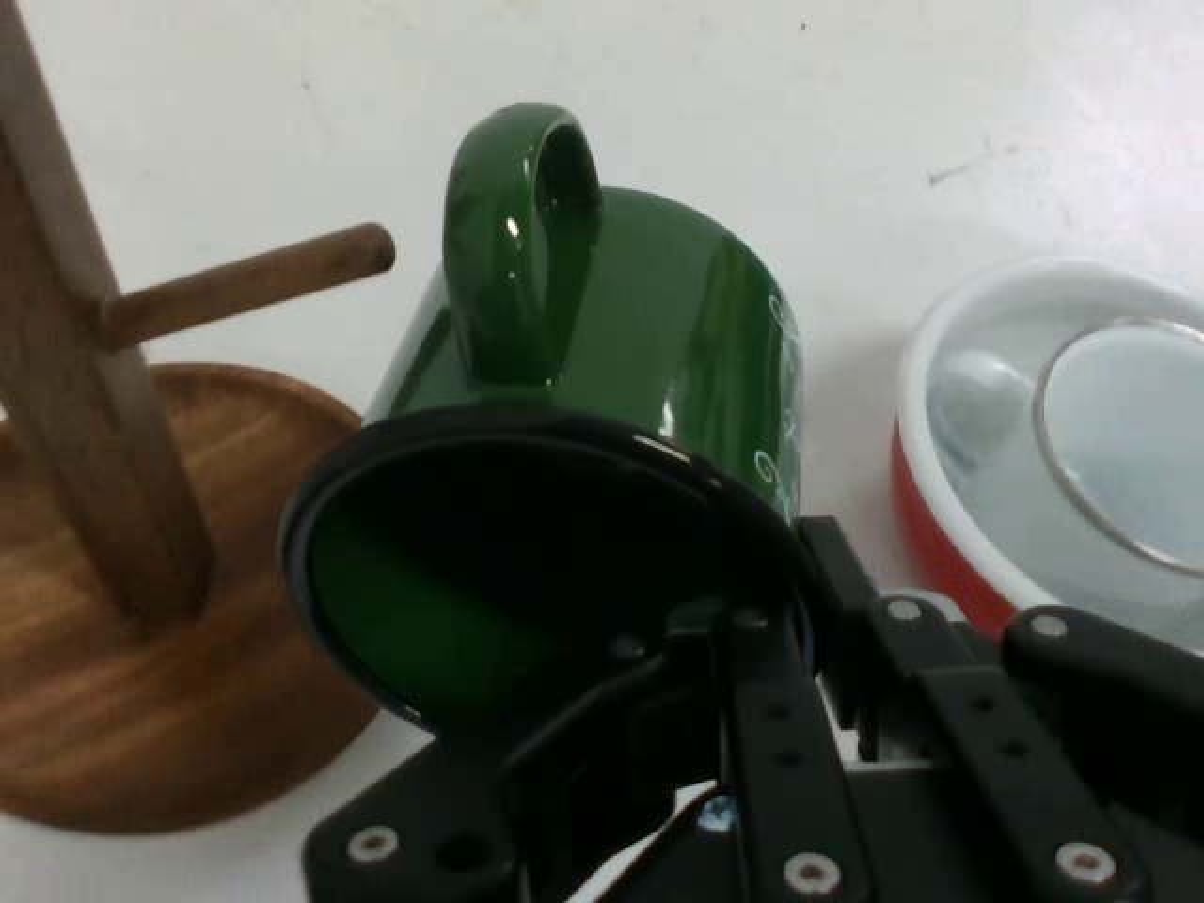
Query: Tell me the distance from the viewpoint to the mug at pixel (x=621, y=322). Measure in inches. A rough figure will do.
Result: 7 inches or so.
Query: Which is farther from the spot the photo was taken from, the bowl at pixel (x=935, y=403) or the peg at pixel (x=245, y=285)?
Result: The bowl is the more distant one.
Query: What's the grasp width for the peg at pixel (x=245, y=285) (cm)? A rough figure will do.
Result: 1 centimetre
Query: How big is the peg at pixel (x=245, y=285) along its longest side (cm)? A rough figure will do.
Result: Somewhere around 7 centimetres.
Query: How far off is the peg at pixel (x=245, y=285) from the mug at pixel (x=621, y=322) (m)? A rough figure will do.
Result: Just about 0.10 metres.
